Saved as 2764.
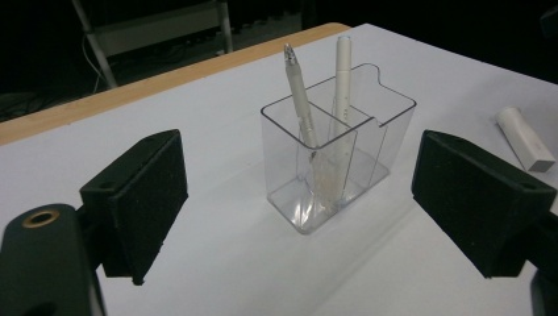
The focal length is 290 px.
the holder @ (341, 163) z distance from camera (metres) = 0.215
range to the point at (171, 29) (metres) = 1.706
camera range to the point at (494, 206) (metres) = 0.072
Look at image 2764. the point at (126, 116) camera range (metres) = 0.393
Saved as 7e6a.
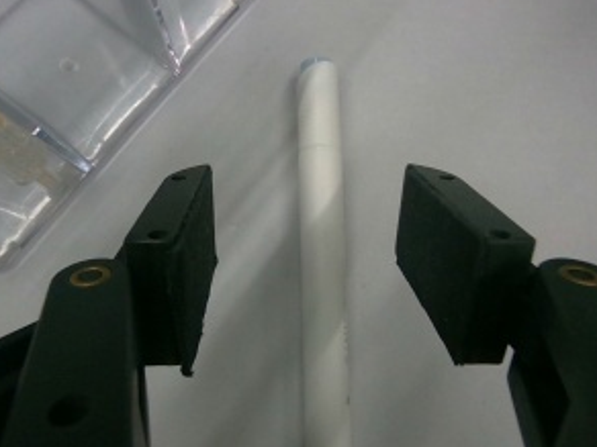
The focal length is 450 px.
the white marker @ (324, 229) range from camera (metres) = 0.131
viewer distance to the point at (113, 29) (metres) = 0.142
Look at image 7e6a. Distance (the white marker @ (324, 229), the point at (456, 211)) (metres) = 0.053
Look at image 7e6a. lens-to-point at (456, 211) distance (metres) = 0.083
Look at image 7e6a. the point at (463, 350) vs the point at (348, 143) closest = point at (463, 350)
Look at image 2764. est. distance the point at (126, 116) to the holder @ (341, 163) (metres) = 0.319
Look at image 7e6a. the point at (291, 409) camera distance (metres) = 0.130
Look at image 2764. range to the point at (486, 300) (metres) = 0.210
